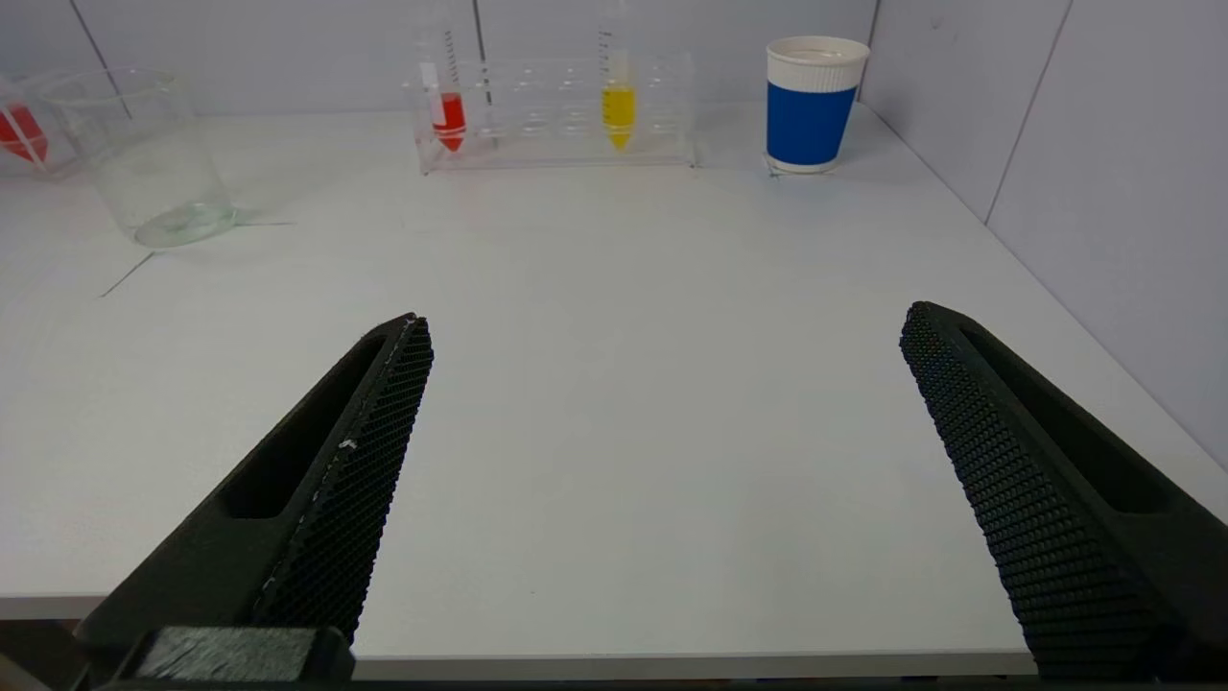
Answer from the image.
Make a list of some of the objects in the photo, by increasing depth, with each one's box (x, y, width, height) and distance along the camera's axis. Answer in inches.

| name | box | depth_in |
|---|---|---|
| clear glass beaker | [41, 68, 194, 181] | 16.0 |
| blue and white cup | [767, 36, 103, 138] | 18.2 |
| tube with red liquid | [419, 3, 48, 149] | 19.5 |
| tube with yellow liquid | [599, 0, 37, 152] | 20.0 |
| clear test tube rack | [406, 53, 290, 122] | 24.6 |

